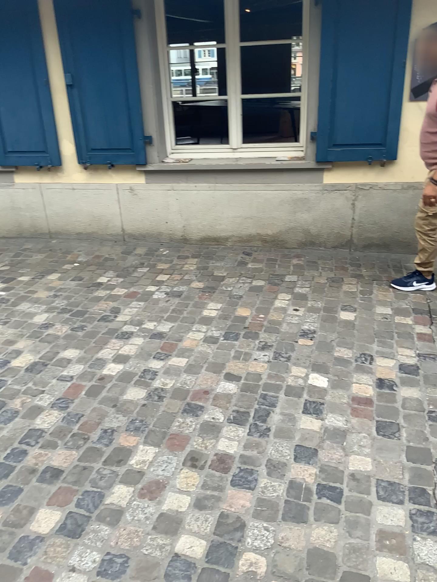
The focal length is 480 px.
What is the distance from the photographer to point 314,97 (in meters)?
3.44

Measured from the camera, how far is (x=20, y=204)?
14.2 feet

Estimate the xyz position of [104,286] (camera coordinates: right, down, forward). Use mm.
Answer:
(-789, 13, 3391)

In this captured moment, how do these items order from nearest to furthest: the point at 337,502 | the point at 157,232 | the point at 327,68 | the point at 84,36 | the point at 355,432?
the point at 337,502 → the point at 355,432 → the point at 327,68 → the point at 84,36 → the point at 157,232

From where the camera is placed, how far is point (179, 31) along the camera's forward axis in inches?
142

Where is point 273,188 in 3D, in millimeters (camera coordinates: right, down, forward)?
(434, -750, 3785)

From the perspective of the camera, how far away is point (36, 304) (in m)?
3.18

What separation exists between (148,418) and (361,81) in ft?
8.76

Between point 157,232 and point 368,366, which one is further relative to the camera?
point 157,232

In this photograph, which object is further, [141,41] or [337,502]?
[141,41]

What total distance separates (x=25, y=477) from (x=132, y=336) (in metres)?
1.05

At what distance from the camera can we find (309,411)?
2.12 m

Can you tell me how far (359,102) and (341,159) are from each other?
1.33 feet

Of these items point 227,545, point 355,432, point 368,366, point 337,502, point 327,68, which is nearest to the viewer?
point 227,545

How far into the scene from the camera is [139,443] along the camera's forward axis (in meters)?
1.98

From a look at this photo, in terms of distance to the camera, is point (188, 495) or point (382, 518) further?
point (188, 495)

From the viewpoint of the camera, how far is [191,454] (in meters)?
1.91

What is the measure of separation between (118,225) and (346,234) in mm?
1897

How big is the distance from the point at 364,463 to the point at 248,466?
44 cm

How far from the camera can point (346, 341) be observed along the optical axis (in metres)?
2.63

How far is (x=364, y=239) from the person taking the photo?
3.81 metres

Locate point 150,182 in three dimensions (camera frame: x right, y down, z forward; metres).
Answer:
(-0.55, -0.84, 3.95)

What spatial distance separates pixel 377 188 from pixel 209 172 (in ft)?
4.27
